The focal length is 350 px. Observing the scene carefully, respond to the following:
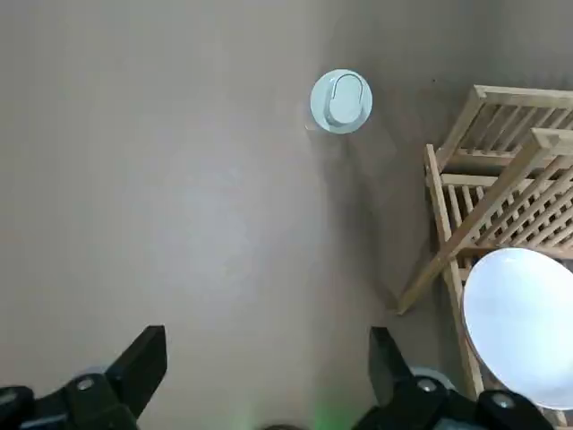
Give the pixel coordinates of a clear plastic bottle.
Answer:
[340,100]

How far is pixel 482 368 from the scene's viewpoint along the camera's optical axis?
40.8 cm

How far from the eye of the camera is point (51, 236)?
58.9 cm

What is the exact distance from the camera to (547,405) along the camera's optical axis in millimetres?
381

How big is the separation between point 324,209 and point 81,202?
40.6cm

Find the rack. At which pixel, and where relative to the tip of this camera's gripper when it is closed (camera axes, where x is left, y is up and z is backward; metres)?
(483, 179), offset (-0.315, 0.114, -0.385)

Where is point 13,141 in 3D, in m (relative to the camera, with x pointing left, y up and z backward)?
(0.440, 0.125, -0.553)

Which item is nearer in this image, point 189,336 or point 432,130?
point 432,130

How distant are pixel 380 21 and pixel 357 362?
580 mm

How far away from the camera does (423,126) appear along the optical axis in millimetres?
552

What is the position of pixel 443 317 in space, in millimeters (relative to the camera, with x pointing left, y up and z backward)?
(-283, -178, -630)

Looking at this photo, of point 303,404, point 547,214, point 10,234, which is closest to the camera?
point 547,214

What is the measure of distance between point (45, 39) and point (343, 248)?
1.861 ft

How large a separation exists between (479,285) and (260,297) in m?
0.348

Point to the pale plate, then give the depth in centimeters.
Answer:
(519, 327), 43.0 centimeters

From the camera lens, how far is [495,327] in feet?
1.389

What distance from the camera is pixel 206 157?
562mm

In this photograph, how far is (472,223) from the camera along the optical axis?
395 millimetres

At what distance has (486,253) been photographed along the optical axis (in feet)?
1.513

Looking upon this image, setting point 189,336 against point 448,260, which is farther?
point 189,336
